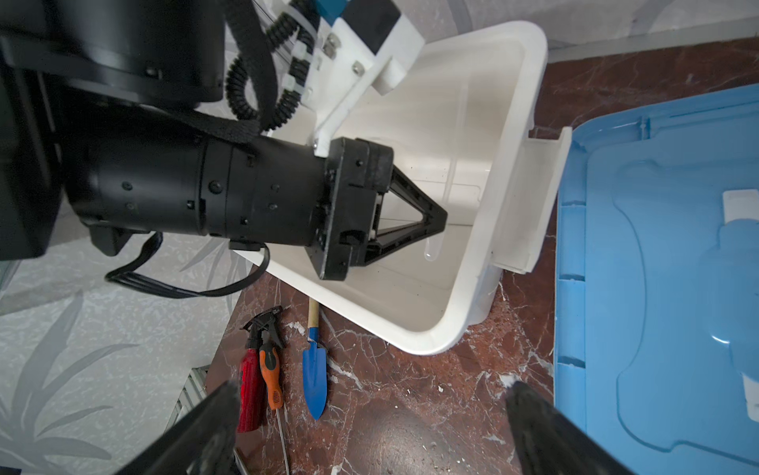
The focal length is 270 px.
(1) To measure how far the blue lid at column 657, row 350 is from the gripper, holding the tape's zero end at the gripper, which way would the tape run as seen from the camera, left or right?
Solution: right
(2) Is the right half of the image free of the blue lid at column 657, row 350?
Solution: no
